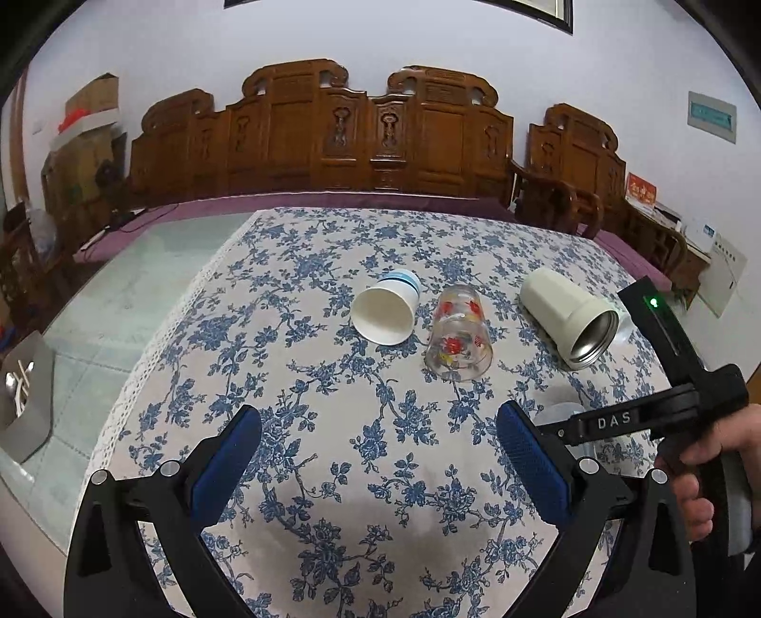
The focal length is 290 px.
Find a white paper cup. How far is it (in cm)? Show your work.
Location: (381, 312)
Edge pixels: (355, 298), (414, 311)
Apparent span = √((414 − 355)² + (311 − 298)²) = 60 px
True span ≈ 6.6 cm
Depth = focal length × true span / apparent span = 290 × 6.6 / 60 = 31.9 cm
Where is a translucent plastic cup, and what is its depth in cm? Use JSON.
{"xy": [458, 352], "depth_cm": 32.3}
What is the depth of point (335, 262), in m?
0.471
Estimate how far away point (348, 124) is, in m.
1.108
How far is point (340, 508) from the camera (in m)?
0.190
